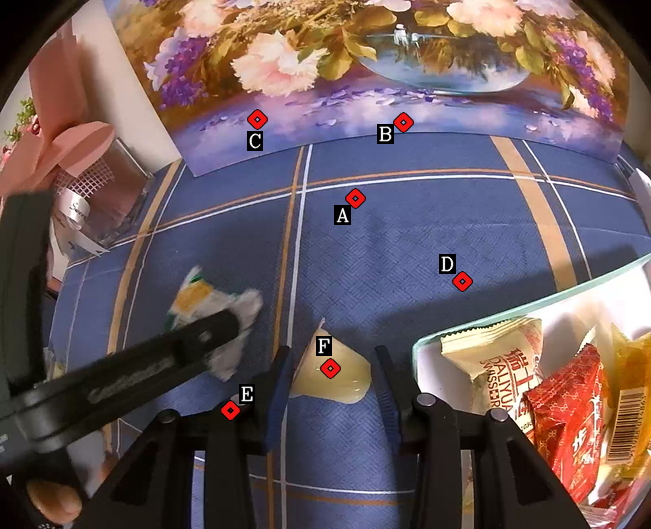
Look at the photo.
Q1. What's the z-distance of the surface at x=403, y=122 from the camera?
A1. Around 7.8 inches

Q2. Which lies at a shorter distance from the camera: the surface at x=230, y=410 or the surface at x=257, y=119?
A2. The surface at x=230, y=410

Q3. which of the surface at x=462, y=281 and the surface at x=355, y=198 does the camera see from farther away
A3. The surface at x=355, y=198

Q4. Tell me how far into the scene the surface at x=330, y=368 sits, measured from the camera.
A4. Around 4.2 inches

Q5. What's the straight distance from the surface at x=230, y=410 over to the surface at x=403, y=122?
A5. Around 10.2 inches

